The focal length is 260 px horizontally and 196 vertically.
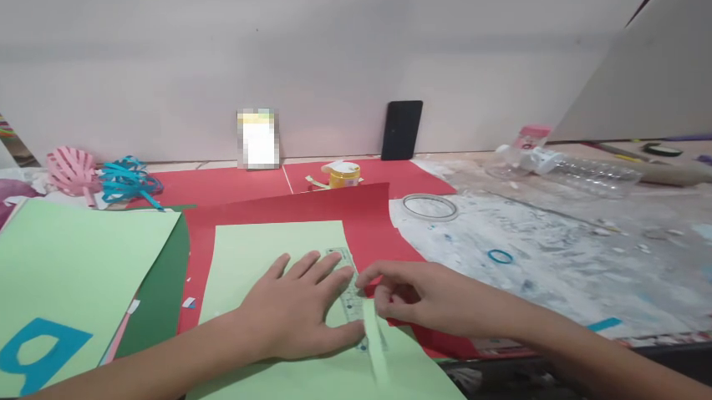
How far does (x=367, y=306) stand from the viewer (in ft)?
0.786

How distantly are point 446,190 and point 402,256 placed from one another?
0.241 m

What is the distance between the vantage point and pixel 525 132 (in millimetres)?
568

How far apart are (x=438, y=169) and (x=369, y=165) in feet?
0.478

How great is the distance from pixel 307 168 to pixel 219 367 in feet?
1.608

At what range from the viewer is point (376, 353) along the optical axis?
195 mm

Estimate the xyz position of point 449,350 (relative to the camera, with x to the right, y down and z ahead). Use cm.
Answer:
(8.2, 18.2, 26.1)

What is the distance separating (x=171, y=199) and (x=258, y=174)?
0.608 ft

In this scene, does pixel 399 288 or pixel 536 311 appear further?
pixel 399 288

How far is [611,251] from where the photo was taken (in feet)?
1.455

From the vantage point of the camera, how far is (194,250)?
1.023 feet

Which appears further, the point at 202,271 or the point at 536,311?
the point at 202,271

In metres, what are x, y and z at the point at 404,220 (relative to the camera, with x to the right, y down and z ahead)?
(0.072, 0.043, 0.448)

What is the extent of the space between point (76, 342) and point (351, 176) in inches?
18.06

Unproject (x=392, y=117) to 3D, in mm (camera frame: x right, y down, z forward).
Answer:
(71, -235, 619)

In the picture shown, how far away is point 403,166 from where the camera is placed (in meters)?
0.651

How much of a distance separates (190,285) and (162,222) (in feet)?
0.514

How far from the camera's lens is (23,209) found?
272 mm

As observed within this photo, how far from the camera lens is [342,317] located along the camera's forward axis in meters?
0.268

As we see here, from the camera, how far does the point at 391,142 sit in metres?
0.643
